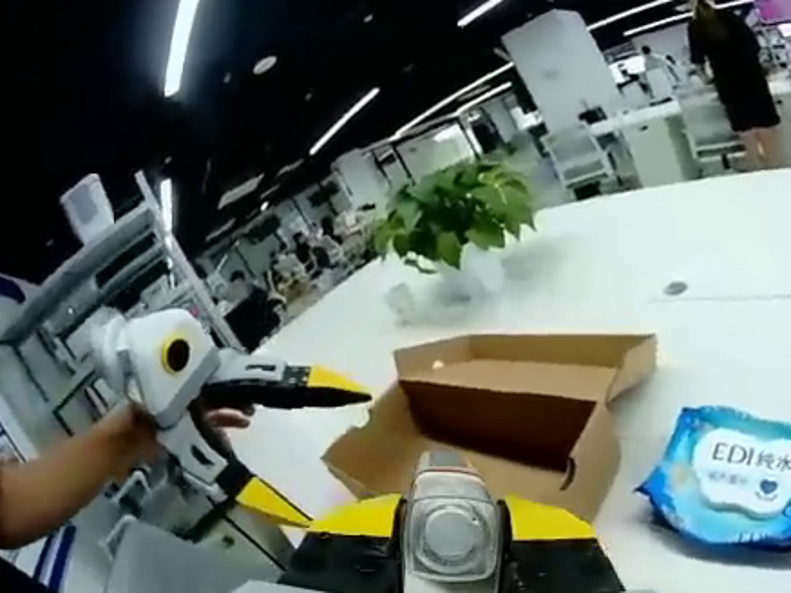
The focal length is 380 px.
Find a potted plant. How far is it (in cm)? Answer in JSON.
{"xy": [462, 208], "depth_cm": 75.9}
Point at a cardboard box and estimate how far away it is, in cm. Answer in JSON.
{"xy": [514, 402], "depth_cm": 37.4}
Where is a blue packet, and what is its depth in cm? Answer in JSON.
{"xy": [741, 480], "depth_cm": 21.4}
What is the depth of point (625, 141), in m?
2.72
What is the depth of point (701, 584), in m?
0.19
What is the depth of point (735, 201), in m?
0.65
